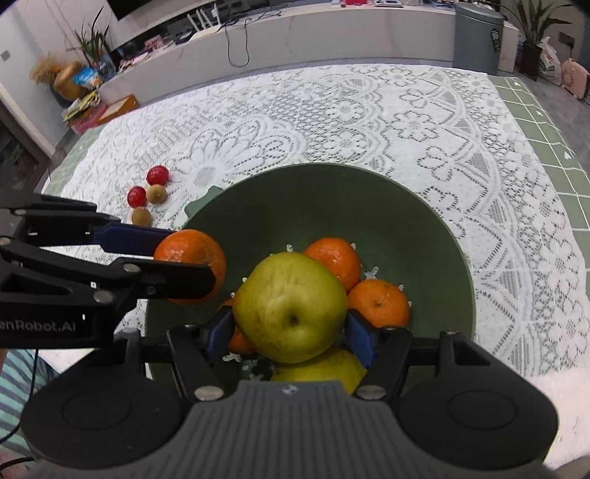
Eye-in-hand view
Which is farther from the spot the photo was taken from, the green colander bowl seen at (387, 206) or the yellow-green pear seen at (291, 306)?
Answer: Probably the green colander bowl.
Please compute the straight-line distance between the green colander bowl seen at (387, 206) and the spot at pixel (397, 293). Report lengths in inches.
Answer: About 2.4 in, straight-line.
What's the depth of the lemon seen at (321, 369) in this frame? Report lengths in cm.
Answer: The depth is 14.7 cm.
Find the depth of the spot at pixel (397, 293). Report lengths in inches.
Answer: Estimated at 7.1 in.
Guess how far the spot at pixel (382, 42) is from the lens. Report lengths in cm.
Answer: Roughly 110.1 cm from the viewpoint.
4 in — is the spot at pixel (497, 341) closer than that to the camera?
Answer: No.
